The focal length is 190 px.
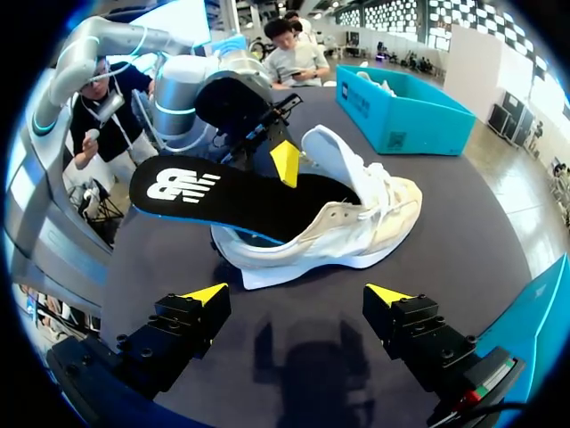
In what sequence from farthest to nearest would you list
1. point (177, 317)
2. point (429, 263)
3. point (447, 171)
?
point (447, 171)
point (429, 263)
point (177, 317)

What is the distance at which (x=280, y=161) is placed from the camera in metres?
0.161

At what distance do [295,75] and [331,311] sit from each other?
1.504m

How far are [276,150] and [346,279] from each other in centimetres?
17.7

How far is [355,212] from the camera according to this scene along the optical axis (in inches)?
6.68

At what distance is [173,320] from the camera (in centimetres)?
5.6

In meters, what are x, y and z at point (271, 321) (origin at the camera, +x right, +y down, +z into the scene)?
(-0.032, 0.126, 0.205)

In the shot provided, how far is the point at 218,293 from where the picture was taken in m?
0.092

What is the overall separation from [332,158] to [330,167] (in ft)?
0.049

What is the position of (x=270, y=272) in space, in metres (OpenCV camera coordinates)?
(-0.032, 0.063, 0.215)

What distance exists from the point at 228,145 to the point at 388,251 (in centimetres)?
25.1

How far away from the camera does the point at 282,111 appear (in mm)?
190

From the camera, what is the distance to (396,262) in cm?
23.3

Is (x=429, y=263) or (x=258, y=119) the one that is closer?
(x=258, y=119)

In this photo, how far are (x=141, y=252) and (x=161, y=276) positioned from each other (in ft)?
0.304

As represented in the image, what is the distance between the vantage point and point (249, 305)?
21.8 cm

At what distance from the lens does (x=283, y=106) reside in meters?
0.186

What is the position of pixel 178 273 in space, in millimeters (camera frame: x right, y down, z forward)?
(-190, 86, 248)

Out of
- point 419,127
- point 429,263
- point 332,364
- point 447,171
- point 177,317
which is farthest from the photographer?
point 447,171

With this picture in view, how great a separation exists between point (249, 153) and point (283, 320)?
0.665 feet

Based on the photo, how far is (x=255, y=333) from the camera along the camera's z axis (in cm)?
19.7

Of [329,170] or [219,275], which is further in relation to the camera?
[219,275]

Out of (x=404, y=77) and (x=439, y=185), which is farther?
(x=404, y=77)
